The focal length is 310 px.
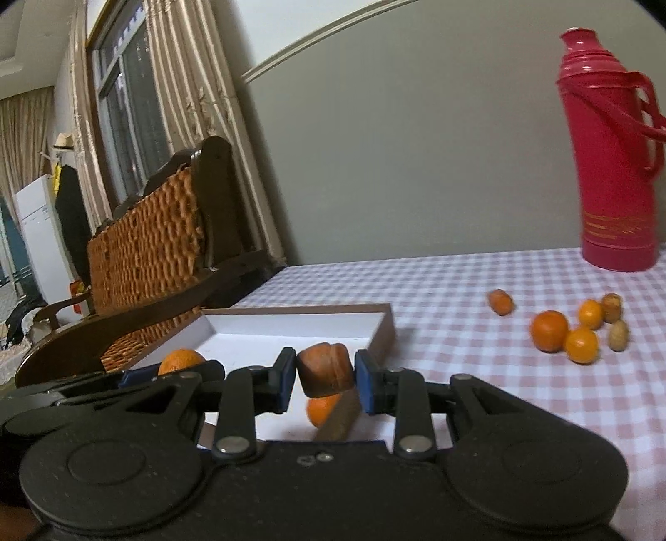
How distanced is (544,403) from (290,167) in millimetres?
726

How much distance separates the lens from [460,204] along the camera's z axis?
549 millimetres

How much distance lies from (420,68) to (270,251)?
1.896 ft

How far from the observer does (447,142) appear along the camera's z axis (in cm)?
51.4

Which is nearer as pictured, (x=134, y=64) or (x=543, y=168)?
(x=543, y=168)

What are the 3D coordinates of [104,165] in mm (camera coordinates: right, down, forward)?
(-1460, -767, 1560)

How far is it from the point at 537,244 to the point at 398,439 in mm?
581

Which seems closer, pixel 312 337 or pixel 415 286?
pixel 312 337

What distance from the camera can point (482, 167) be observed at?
494mm

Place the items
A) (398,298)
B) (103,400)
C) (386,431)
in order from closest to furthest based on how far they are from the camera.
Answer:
1. (103,400)
2. (386,431)
3. (398,298)

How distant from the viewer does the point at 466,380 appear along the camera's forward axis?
87 millimetres

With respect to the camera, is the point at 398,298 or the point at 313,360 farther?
the point at 398,298

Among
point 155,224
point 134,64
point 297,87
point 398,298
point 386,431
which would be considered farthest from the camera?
point 134,64

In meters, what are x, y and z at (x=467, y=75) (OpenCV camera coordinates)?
(0.260, -0.379, 0.432)

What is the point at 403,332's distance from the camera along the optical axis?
0.364m

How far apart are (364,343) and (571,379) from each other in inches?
9.20

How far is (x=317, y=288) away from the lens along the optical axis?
594mm

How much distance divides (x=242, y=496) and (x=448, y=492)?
3.6 cm

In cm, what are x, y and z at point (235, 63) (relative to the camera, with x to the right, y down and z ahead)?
(-26.1, -63.4, 70.7)

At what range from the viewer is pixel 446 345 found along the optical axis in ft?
1.024

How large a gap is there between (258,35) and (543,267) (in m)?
0.875

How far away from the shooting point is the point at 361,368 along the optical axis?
11.7 cm

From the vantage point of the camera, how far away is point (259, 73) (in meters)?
0.673
